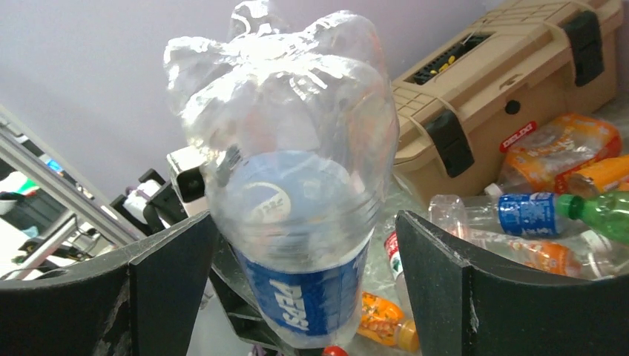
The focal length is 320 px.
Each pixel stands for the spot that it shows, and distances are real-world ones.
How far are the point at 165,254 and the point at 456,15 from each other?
0.88m

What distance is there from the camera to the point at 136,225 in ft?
1.78

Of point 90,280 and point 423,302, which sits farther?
point 423,302

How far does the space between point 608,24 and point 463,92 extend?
9.52 inches

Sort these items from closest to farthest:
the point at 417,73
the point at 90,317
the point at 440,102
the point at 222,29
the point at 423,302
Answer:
the point at 90,317 < the point at 423,302 < the point at 440,102 < the point at 417,73 < the point at 222,29

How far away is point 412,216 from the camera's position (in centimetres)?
13.1

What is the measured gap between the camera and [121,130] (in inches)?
28.10

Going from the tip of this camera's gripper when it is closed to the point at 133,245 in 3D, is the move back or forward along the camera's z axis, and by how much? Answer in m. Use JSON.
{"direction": "back", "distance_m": 0.052}

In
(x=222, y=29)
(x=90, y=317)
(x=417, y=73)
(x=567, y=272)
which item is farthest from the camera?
(x=222, y=29)

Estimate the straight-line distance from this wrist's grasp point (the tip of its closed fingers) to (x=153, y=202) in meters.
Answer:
0.23

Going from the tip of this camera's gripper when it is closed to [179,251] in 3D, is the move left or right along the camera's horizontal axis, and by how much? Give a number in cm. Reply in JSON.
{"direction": "left", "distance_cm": 4.2}

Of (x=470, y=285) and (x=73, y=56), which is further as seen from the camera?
(x=73, y=56)

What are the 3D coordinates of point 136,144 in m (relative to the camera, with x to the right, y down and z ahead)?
(-0.421, -0.072, 0.731)

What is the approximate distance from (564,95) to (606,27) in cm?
10.8

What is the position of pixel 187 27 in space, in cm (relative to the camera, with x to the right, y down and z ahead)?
(-27.8, -31.3, 66.8)

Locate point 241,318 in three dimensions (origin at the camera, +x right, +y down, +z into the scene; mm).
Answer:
(-62, 112, 253)

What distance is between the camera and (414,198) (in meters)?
0.64

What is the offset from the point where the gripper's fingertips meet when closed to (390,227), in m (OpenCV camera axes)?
(0.154, 0.088, 0.529)

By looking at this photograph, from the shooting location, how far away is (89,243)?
0.89 metres

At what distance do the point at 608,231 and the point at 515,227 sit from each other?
11.3 cm

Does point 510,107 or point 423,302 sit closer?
point 423,302

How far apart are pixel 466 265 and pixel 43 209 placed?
4237mm

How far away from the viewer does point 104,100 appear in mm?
684

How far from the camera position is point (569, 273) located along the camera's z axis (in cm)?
37.8

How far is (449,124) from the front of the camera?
0.49 metres

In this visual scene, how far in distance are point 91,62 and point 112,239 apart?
38.2 centimetres

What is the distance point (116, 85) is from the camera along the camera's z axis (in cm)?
67.9
